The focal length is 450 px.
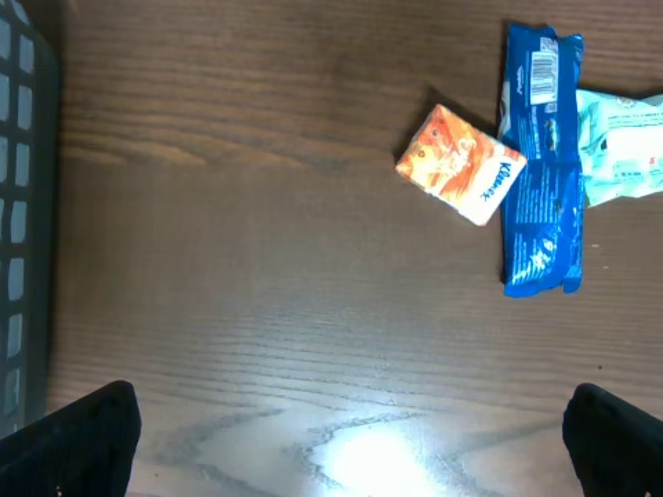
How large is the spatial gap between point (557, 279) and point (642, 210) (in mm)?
91

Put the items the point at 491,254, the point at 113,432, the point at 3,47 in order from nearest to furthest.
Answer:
the point at 113,432 < the point at 3,47 < the point at 491,254

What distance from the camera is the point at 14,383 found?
290mm

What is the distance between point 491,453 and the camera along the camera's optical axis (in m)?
0.328

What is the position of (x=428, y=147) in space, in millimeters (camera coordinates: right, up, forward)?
(65, 68, 298)

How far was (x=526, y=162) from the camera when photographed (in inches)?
11.68

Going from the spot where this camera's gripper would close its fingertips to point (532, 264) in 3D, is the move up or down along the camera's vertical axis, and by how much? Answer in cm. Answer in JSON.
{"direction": "up", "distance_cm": 2.3}

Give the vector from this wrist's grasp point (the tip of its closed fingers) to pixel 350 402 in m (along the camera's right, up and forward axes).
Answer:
(0.011, -0.080, 0.238)

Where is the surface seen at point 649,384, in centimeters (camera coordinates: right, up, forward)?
(23.7, -10.1, 32.1)

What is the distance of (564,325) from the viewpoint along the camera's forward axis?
32.4 centimetres

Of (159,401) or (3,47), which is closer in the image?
(3,47)

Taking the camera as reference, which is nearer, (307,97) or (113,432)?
(113,432)

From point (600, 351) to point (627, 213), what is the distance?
0.104m

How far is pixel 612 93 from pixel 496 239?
0.454ft

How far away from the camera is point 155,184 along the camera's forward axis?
0.337 metres

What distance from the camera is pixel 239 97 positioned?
332 mm

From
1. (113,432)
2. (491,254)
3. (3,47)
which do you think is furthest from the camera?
(491,254)

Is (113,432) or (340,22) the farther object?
(340,22)

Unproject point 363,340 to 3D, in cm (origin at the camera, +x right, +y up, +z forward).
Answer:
(2.4, -6.8, 33.1)

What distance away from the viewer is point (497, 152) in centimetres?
29.1

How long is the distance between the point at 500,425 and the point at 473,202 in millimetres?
169

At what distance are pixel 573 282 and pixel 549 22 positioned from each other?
0.190 meters

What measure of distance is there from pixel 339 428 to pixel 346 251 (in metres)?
0.132

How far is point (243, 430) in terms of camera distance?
33.7 cm

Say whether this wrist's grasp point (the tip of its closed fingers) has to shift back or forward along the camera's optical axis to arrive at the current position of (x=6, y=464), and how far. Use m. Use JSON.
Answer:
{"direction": "back", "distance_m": 0.030}

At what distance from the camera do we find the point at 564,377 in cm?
32.4

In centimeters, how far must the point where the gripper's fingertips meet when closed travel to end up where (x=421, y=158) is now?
23.3
